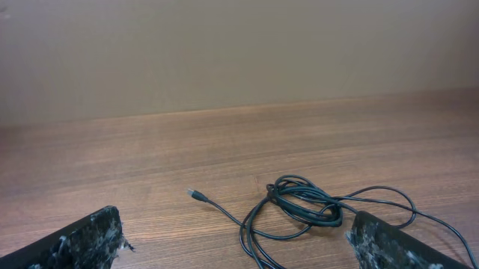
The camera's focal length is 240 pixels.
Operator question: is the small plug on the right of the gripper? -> No
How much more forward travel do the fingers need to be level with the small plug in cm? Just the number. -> 19.4
